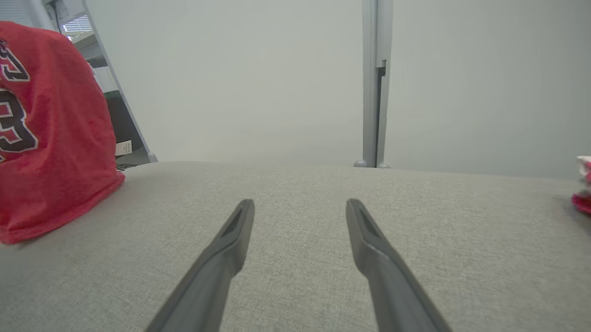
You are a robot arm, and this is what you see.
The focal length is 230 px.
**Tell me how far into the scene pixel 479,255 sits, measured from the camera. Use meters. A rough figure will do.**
Roughly 0.18 m

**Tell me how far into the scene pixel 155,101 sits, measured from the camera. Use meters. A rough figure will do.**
Roughly 0.89 m

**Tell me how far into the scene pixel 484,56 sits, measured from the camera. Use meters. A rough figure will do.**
Roughly 0.45 m

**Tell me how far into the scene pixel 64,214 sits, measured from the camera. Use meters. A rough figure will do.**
Roughly 0.32 m

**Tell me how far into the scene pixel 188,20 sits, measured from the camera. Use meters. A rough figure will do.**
Roughly 0.67 m

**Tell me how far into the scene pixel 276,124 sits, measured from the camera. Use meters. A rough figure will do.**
Roughly 0.74 m

